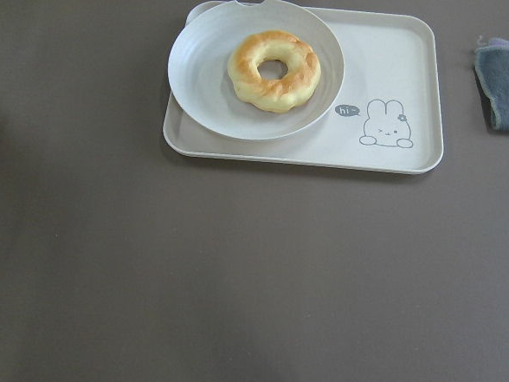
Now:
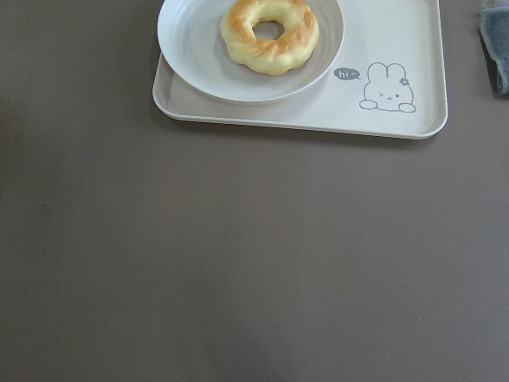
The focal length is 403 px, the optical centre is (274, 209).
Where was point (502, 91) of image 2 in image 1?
[496, 127]
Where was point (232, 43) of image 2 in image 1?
[238, 83]
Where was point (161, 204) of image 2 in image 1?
[170, 238]
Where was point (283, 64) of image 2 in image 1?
[287, 103]
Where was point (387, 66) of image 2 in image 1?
[386, 102]
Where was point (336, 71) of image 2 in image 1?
[337, 108]
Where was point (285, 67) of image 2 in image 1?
[288, 106]
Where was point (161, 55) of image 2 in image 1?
[171, 93]
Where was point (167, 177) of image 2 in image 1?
[176, 211]
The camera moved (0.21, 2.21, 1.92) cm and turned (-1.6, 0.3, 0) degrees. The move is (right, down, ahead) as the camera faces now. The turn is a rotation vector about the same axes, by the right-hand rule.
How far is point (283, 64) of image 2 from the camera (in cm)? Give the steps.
Same point in image 1: (287, 103)
Lens distortion: small
Without the rotation = (287, 103) rotated by (1.6, -0.3, 0) degrees = (285, 91)
Disparity in y = 91 - 64 = 27 px
Pixels from centre = 91 - 209 = -118 px
Depth = (focal length * move down - pixels from centre * move ahead) / disparity = (403 * 2.21 - (-118) * 1.92) / 27 = (890.63 - (-226.56)) / 27 = 1117.19 / 27 = 41.4 cm
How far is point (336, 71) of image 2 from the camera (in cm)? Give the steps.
Same point in image 1: (337, 108)
Lens distortion: small
Without the rotation = (337, 108) rotated by (1.6, -0.3, 0) degrees = (335, 96)
Disparity in y = 96 - 71 = 25 px
Pixels from centre = 96 - 209 = -113 px
Depth = (focal length * move down - pixels from centre * move ahead) / disparity = (403 * 2.21 - (-113) * 1.92) / 25 = (890.63 - (-216.96)) / 25 = 1107.59 / 25 = 44.3 cm
